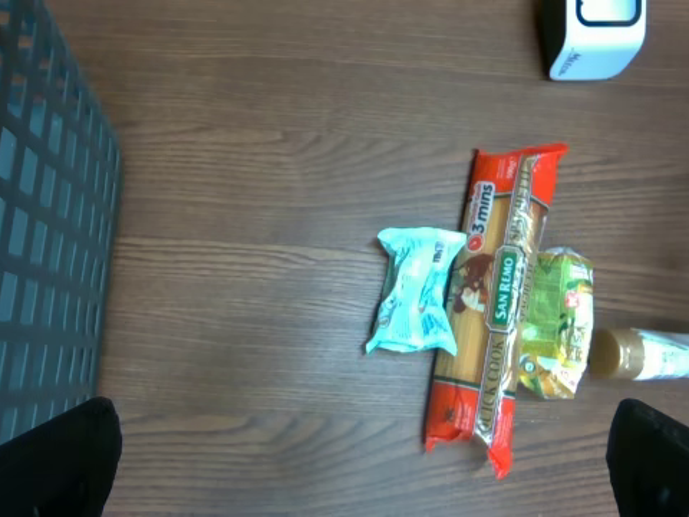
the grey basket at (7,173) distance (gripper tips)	0.265 m
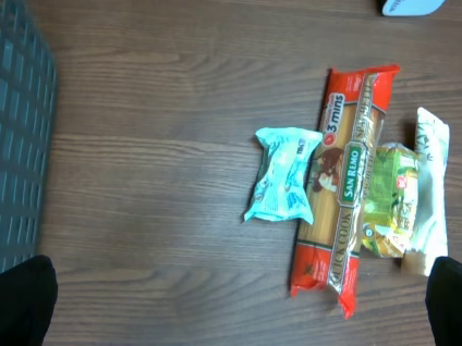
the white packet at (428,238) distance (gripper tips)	0.403 m
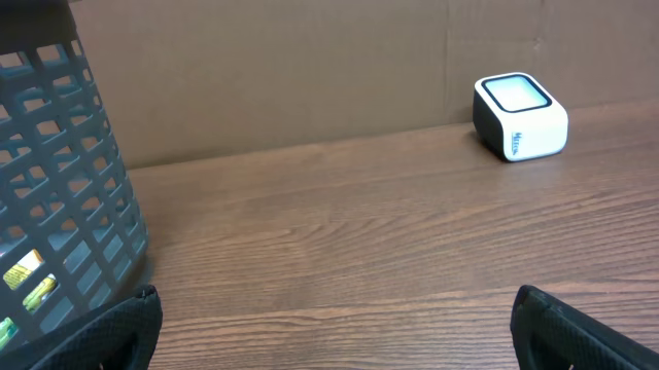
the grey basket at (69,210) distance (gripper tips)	0.252 m
